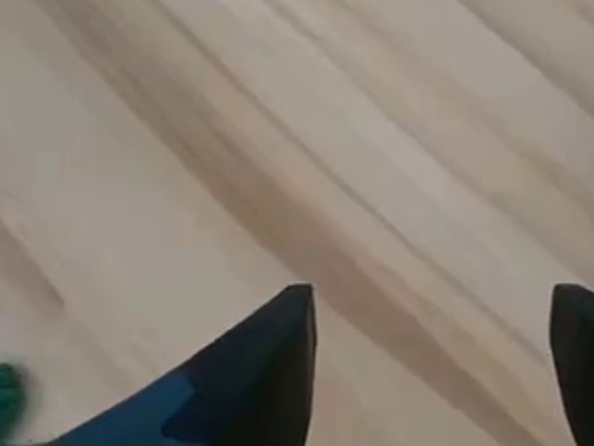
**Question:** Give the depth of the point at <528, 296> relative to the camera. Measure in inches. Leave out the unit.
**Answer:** 11

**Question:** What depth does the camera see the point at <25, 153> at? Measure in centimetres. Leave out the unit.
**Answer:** 39

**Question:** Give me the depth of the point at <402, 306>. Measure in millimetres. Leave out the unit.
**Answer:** 295

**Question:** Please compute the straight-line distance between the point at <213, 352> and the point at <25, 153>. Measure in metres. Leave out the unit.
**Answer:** 0.34

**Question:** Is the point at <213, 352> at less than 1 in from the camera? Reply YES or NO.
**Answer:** NO.

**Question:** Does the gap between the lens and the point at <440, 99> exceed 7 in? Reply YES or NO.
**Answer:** YES.

